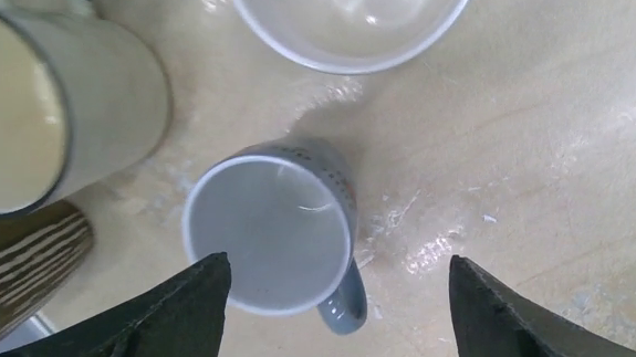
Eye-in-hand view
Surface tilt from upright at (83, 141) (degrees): 1
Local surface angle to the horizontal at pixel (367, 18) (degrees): 0
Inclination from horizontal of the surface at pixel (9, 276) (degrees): 83
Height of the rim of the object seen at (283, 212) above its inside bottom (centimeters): 8.8
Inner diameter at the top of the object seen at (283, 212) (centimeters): 6.3
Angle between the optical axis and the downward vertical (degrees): 21
